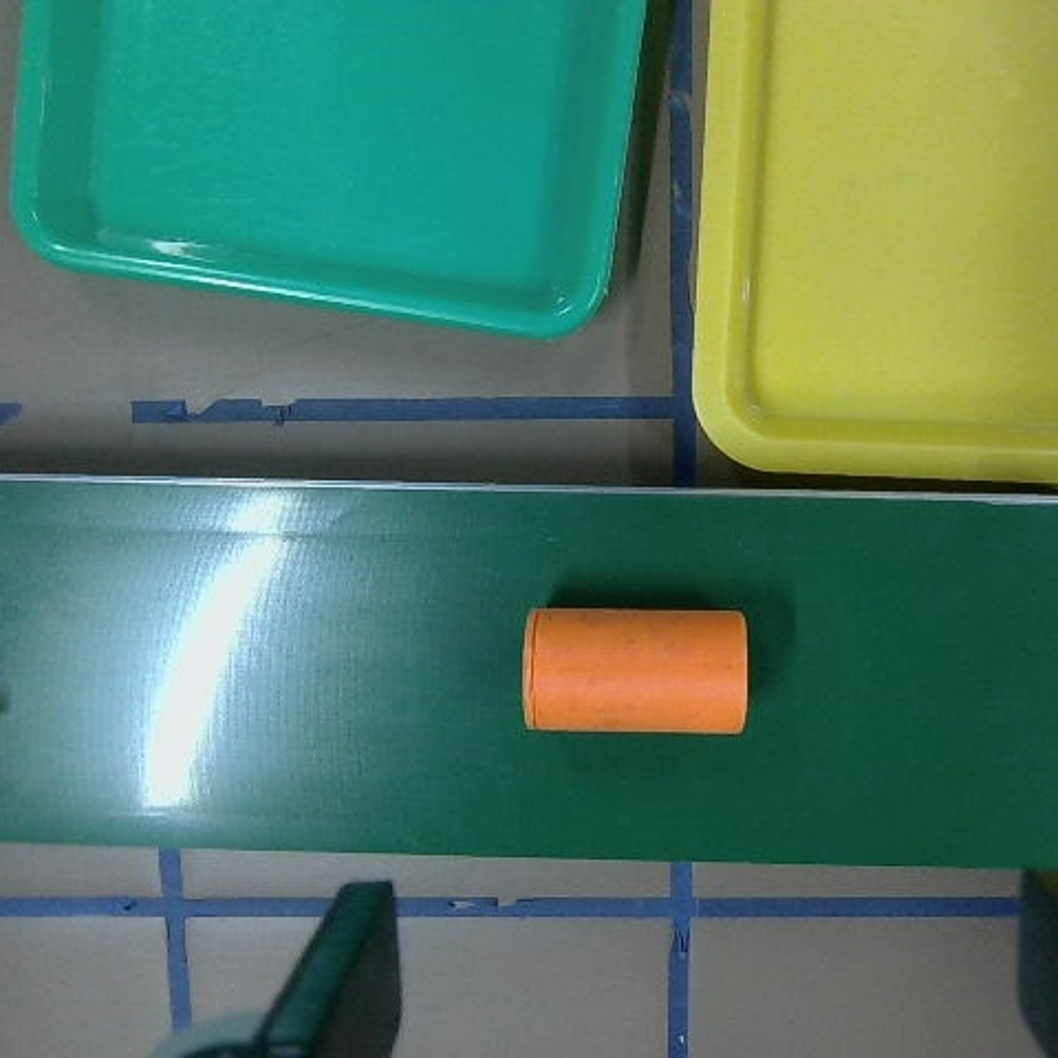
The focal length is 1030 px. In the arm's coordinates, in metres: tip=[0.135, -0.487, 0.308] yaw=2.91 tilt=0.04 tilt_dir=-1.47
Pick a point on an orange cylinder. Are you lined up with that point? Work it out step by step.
Orange cylinder: at (605, 671)
Going straight down, the gripper lands at: (670, 648)
Error right in the image ~ -0.024 m
Error up in the image ~ -0.007 m
Image right, in the arm's axes = (cos(yaw), sin(yaw)) = (cos(2.91), sin(2.91)) = (-0.973, 0.230)
Image up, in the arm's axes = (-sin(yaw), cos(yaw)) = (-0.230, -0.973)
Move = error right * image right + error up * image up = -0.024 * (-0.973, 0.230) + (-0.007) * (-0.230, -0.973) = (0.025, 0.001) m
Target = tip + move = (0.135, -0.487) + (0.025, 0.001) = (0.160, -0.486) m
Distance to move = sqrt(0.025**2 + 0.001**2) = 0.025 m
Lined up (within 0.02 m)? 0.025 >= 0.02, so no
